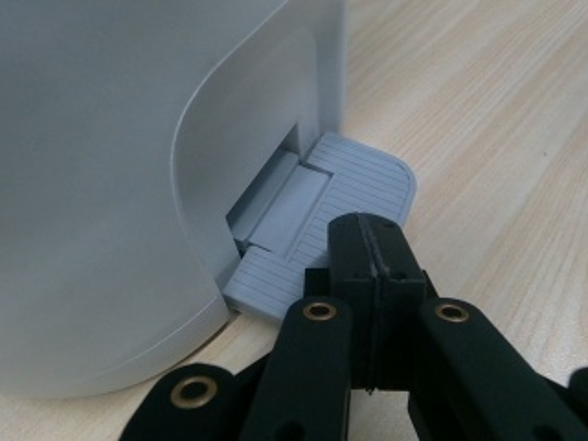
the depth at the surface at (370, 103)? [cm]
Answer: Approx. 17.9 cm.
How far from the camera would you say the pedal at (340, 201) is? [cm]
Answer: Approx. 12.9 cm.
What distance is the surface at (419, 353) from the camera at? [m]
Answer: Approx. 0.069 m.
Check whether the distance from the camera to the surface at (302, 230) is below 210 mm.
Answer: Yep.
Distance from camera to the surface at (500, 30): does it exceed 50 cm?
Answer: Nope.
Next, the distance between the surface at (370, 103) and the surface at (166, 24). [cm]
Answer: Approx. 13.2 cm.
